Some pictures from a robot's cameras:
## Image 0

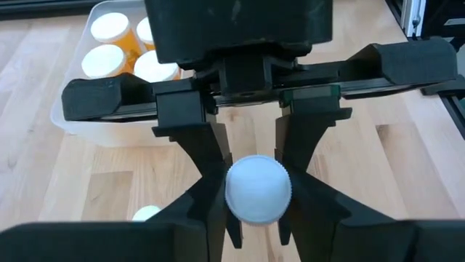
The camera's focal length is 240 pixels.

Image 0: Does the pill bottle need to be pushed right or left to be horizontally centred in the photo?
right
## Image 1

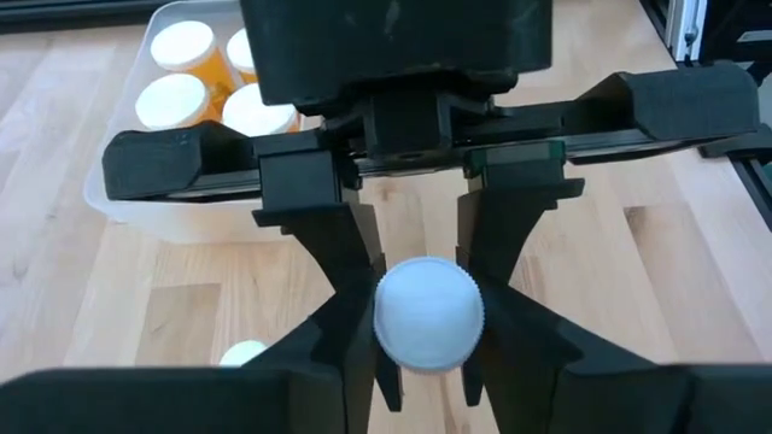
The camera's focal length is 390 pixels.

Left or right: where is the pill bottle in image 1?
left
